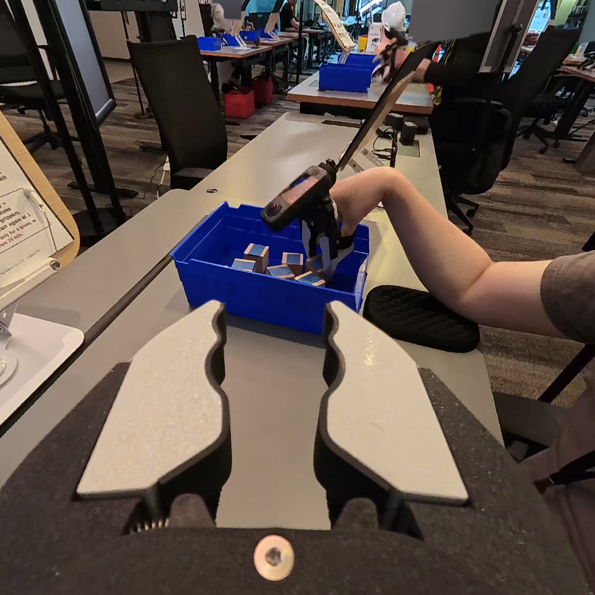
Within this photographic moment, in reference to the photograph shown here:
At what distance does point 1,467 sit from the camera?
325 mm

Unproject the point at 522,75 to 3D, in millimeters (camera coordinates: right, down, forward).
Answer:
(1212, -1187, 2007)

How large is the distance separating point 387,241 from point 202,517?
79.7 cm

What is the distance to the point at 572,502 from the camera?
0.356 m

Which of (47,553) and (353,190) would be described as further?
(353,190)

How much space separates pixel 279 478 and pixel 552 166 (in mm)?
4510

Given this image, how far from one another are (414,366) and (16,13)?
216.3 cm

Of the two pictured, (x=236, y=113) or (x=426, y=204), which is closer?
(x=426, y=204)

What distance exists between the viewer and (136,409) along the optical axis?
0.074m

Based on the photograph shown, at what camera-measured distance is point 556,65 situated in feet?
6.197

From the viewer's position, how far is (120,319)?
0.519 metres

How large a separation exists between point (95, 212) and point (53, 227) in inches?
73.69

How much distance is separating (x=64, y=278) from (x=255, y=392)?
434 millimetres

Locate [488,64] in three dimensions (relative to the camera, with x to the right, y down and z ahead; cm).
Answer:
(83.3, -101.8, 162.7)

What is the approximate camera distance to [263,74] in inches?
198.07

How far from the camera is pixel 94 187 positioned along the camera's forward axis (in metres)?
2.535

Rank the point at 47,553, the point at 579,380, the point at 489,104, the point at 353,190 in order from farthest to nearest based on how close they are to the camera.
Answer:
the point at 489,104, the point at 579,380, the point at 353,190, the point at 47,553

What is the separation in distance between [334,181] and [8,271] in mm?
425

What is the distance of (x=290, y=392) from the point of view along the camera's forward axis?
0.440m

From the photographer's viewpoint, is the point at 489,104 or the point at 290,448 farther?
the point at 489,104

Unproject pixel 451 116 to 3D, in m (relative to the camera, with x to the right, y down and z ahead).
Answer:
(0.815, -0.953, 1.931)

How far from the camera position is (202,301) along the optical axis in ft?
1.792

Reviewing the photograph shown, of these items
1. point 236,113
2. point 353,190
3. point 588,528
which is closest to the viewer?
point 588,528
